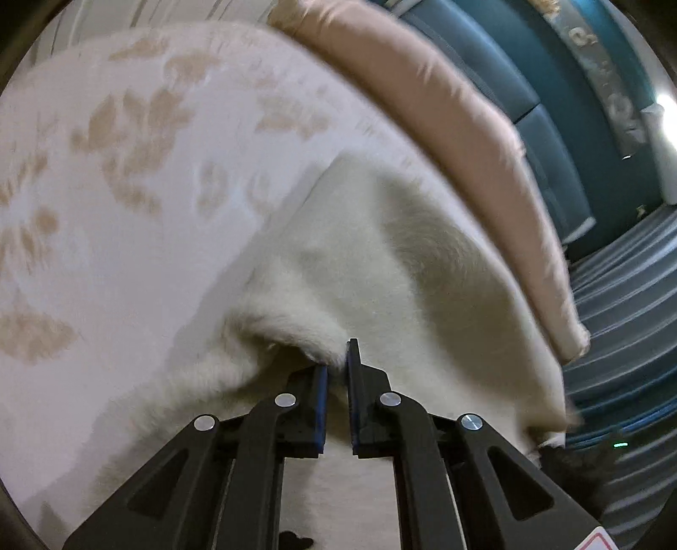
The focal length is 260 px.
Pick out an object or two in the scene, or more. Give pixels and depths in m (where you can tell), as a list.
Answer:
- teal headboard (499,69)
- white bedsheet (106,191)
- rolled pink duvet (444,110): 0.441 m
- fuzzy cream garment (402,262)

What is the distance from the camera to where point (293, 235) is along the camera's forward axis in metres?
0.17

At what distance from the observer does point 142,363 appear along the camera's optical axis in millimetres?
86

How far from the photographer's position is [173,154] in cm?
13.0

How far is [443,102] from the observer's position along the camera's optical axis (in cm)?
43.1

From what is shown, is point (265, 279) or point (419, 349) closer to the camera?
point (265, 279)

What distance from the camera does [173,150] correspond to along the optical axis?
0.13m

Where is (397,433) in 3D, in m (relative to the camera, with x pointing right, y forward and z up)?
(0.016, 0.062, -0.042)

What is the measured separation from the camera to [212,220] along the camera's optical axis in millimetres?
137

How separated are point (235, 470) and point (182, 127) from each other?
0.21 m

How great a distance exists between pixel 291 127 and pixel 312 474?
0.948 feet

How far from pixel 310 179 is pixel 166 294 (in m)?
0.16

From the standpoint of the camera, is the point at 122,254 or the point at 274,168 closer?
the point at 122,254

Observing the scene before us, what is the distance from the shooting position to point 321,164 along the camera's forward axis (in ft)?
0.77

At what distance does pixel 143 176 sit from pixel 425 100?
547 millimetres

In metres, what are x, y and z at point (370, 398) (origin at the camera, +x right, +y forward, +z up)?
(0.010, 0.079, -0.038)

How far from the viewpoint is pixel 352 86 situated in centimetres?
42.3

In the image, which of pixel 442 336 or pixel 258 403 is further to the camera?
pixel 442 336
